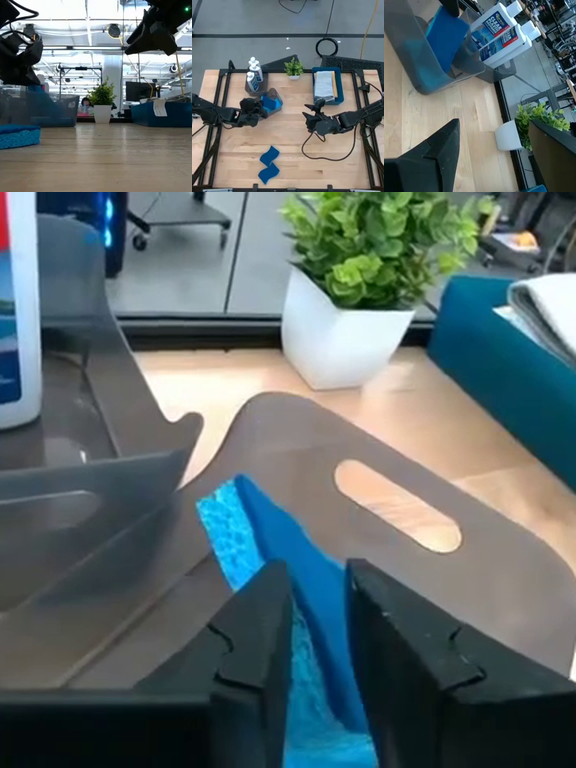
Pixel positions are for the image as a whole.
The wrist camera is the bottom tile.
Q1. does pixel [344, 260] exceed 55 centimeters in distance from the camera
(A) Yes
(B) No
A1. (B) No

Q2. What distance is there between pixel [259, 272] and pixel [407, 656]?
(A) 154.2 centimeters
(B) 547.9 centimeters
(C) 290.6 centimeters
A2. (C) 290.6 centimeters

Q3. Calculate the distance from pixel [540, 227] to pixel [432, 674].
(A) 494.6 centimeters
(B) 121.3 centimeters
(C) 244.9 centimeters
A3. (A) 494.6 centimeters

Q4. What depth does the camera see pixel [407, 656] at?
(A) 7.0 centimeters
(B) 1.8 centimeters
(C) 2.9 centimeters
(D) 4.5 centimeters
A4. (A) 7.0 centimeters

Q5. For the log: distance between pixel [18, 429] and pixel [344, 260]?
(A) 21.3 centimeters
(B) 44.9 centimeters
(C) 30.9 centimeters
(D) 65.2 centimeters
A5. (A) 21.3 centimeters

Q6. From the camera's point of view, how much farther is pixel [540, 227] than pixel [335, 508]?
(A) 99.1 centimeters
(B) 50.4 centimeters
(C) 384.3 centimeters
(D) 195.2 centimeters
A6. (C) 384.3 centimeters

Q7. Which of the two, pixel [259, 272] or pixel [432, 674], is further from the camera?
(A) pixel [432, 674]
(B) pixel [259, 272]
A7. (B) pixel [259, 272]

Q8. How far is pixel [18, 429] from where the picture was taken?
(A) 106.0 centimeters
(B) 53.4 centimeters
(C) 26.9 centimeters
(D) 210.3 centimeters
A8. (C) 26.9 centimeters

